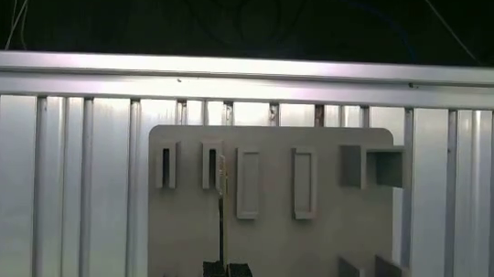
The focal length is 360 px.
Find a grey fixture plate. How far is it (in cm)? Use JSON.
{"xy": [309, 231], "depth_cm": 30.4}
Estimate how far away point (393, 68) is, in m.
0.315
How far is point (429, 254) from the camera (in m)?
0.314
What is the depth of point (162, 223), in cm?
30.2
